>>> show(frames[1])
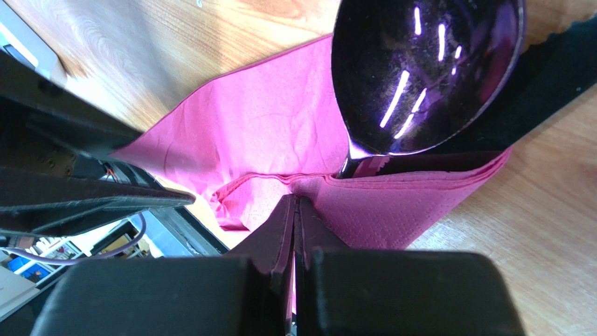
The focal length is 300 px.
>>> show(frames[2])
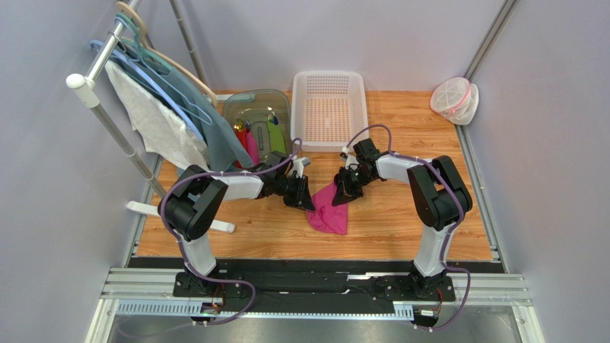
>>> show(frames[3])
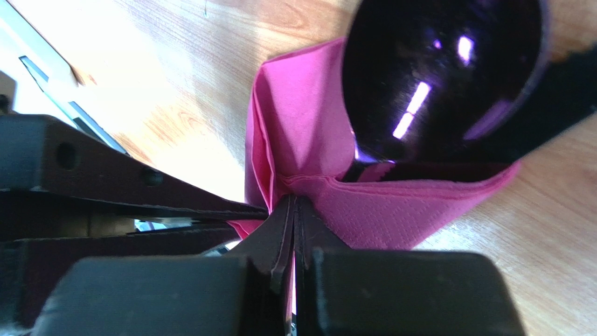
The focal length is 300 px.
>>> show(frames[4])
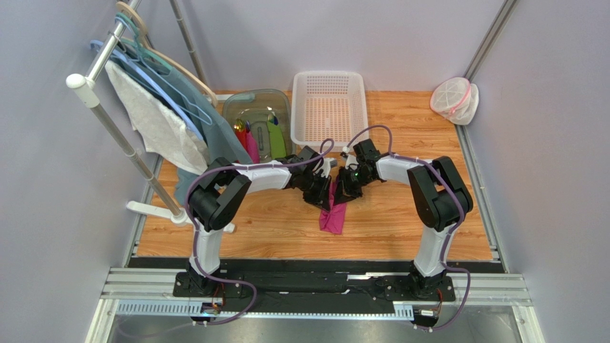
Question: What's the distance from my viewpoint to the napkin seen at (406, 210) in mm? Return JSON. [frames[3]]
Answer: {"estimate_mm": 97}

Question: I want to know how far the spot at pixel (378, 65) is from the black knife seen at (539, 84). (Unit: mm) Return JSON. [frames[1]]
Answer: {"estimate_mm": 35}

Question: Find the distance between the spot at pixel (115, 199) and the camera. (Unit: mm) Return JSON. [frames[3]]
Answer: {"estimate_mm": 99}

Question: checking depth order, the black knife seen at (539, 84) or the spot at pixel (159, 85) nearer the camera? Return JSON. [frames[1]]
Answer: {"estimate": "black knife seen at (539, 84)"}

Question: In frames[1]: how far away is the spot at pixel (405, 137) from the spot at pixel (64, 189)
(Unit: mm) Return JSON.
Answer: {"estimate_mm": 147}

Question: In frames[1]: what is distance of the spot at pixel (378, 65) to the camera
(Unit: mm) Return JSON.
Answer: {"estimate_mm": 80}

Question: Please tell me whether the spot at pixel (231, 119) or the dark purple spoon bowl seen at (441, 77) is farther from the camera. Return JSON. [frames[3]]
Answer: {"estimate": "spot at pixel (231, 119)"}

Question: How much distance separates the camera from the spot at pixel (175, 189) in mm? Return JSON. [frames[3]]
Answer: {"estimate_mm": 122}

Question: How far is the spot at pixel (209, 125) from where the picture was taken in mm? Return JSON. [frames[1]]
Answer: {"estimate_mm": 160}

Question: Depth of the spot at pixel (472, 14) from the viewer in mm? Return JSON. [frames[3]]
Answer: {"estimate_mm": 61}

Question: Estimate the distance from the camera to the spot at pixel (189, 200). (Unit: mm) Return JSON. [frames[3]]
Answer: {"estimate_mm": 125}

